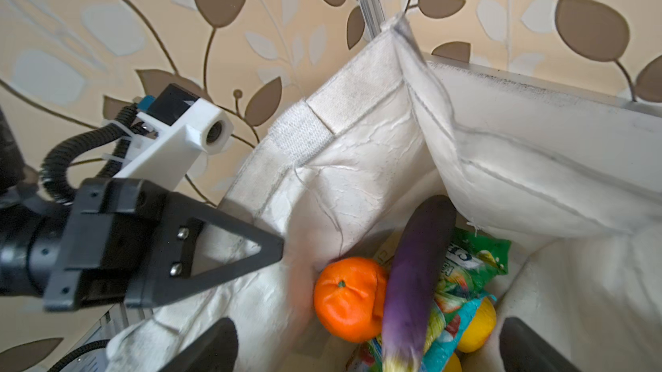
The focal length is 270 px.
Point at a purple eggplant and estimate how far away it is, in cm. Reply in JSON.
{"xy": [416, 279], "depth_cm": 20.1}
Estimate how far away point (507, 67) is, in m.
0.514
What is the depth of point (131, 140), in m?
0.198
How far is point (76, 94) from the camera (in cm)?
36.8
